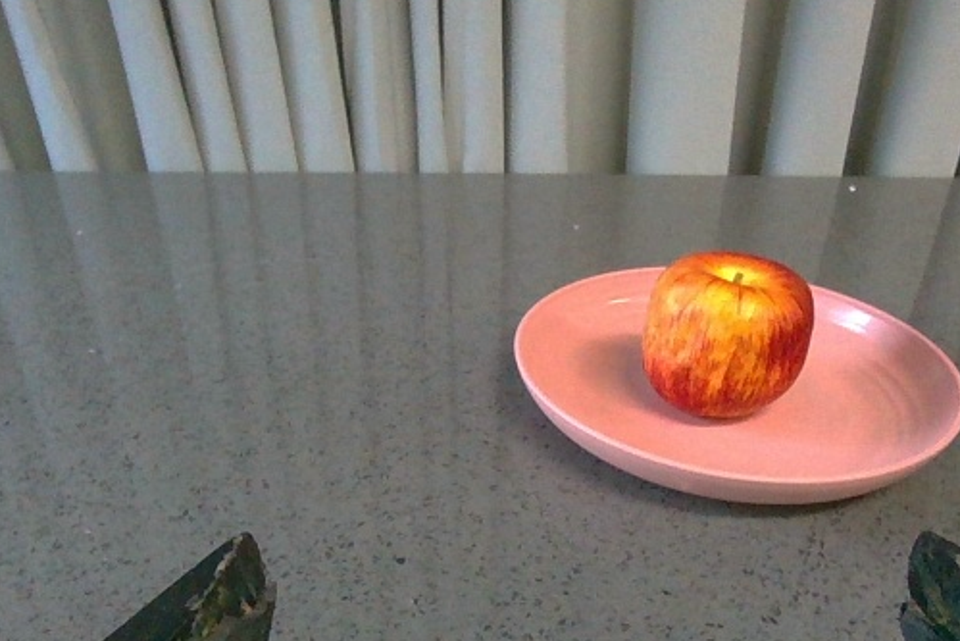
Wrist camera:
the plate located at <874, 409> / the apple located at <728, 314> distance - 10 centimetres.
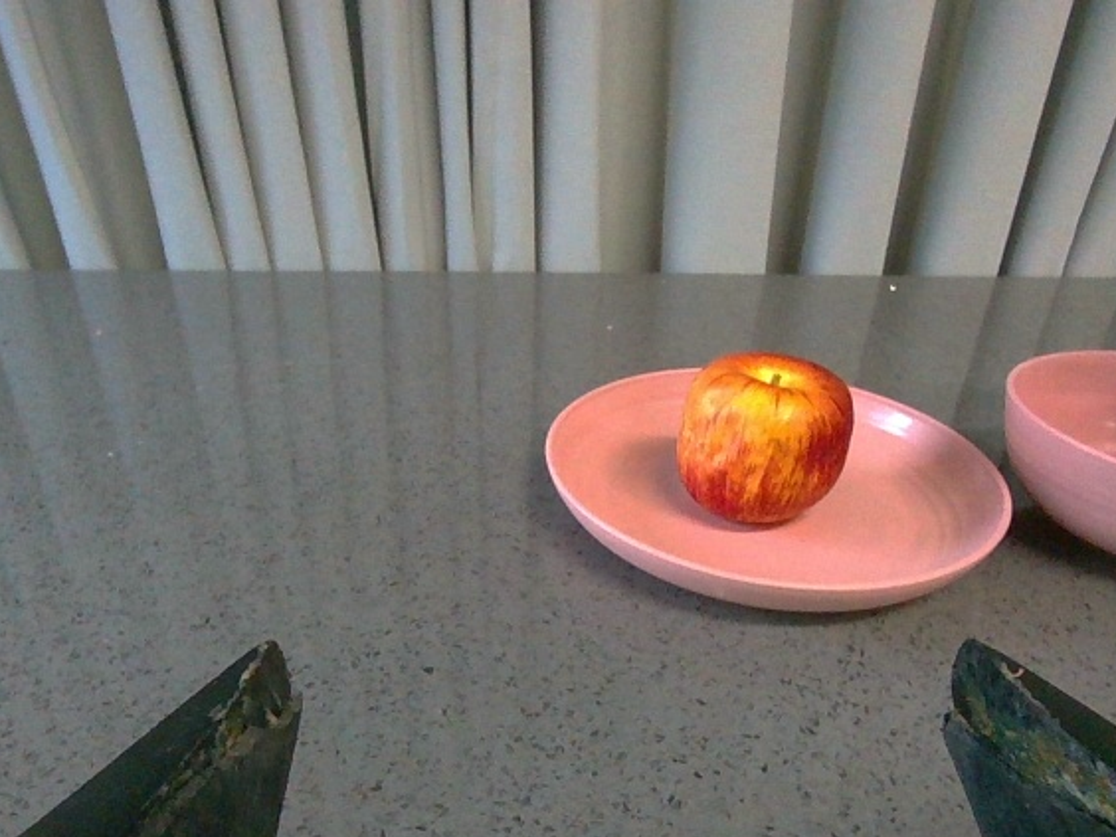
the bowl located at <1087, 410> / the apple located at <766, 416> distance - 20 centimetres.
